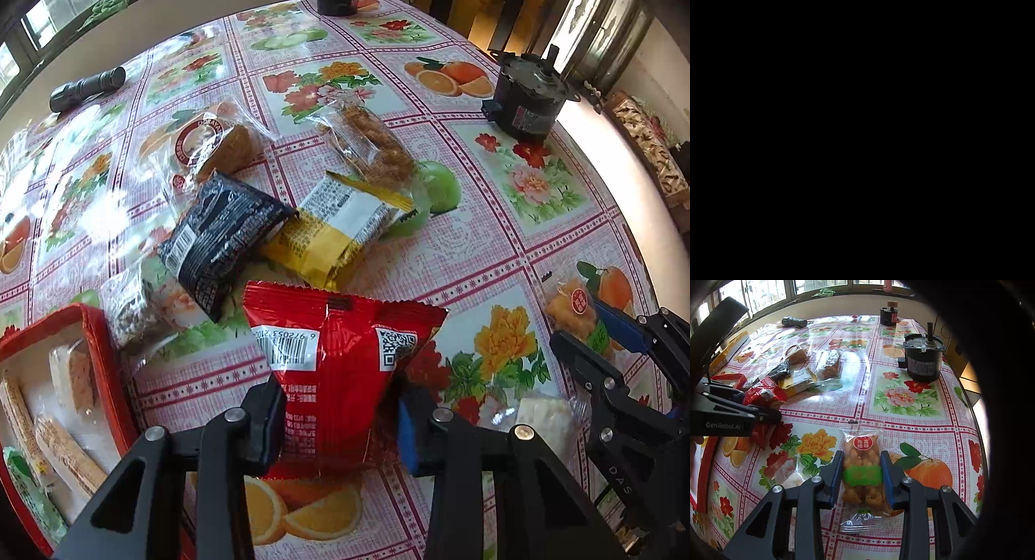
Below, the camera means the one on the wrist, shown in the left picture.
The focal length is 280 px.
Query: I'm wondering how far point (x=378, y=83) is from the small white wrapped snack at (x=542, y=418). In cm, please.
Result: 25.8
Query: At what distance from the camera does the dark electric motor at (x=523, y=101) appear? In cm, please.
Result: 13.9
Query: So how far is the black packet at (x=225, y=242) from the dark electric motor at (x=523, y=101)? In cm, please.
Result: 21.6
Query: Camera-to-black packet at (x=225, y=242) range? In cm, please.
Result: 11.9
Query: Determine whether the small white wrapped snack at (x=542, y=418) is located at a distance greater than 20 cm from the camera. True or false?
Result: False
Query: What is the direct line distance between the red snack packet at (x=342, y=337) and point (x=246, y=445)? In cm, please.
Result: 4.4
